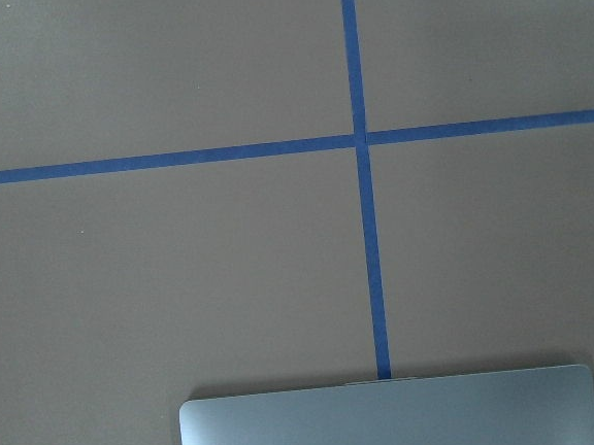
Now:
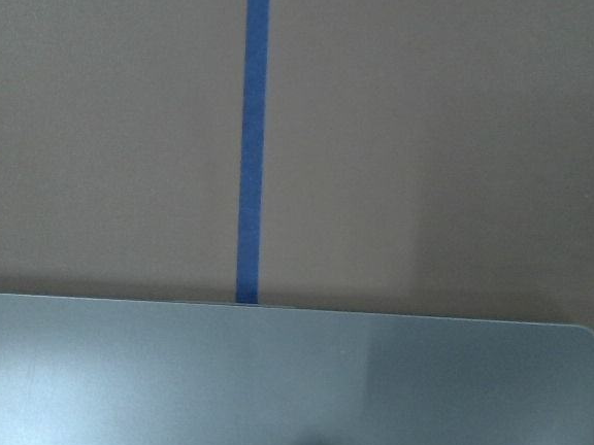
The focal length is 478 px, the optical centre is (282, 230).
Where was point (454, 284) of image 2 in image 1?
[504, 350]
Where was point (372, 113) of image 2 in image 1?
[441, 257]
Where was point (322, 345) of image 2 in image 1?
[435, 397]
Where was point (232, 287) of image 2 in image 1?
[375, 369]
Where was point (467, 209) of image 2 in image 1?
[504, 305]
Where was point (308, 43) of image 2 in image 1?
[399, 222]
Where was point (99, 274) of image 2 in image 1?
[294, 372]
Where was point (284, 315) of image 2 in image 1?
[410, 382]
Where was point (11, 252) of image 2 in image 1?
[240, 367]
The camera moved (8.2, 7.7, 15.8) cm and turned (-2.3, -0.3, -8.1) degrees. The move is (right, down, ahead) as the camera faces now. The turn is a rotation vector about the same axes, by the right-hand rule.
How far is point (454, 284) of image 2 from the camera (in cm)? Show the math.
Match in image 1: (504, 350)
Lens distortion: small
Without the rotation = (504, 350) rotated by (2.3, 0.3, 8.1) degrees = (487, 360)
Shift in y = 360 - 284 = 76 px
Pixels from centre = 360 - 230 = 130 px
Depth = (focal length · move down - pixels from centre · move ahead) / shift = (478 · 7.7 - 130 · 15.8) / 76 = (3680.6 - 2054) / 76 = 1626.6 / 76 = 21.4 cm
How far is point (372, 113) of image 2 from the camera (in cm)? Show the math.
Match in image 1: (441, 257)
Lens distortion: small
Without the rotation = (441, 257) rotated by (2.3, 0.3, 8.1) degrees = (439, 260)
Shift in y = 260 - 113 = 147 px
Pixels from centre = 260 - 230 = 30 px
Depth = (focal length · move down - pixels from centre · move ahead) / shift = (478 · 7.7 - 30 · 15.8) / 147 = (3680.6 - 474) / 147 = 3206.6 / 147 = 21.8 cm
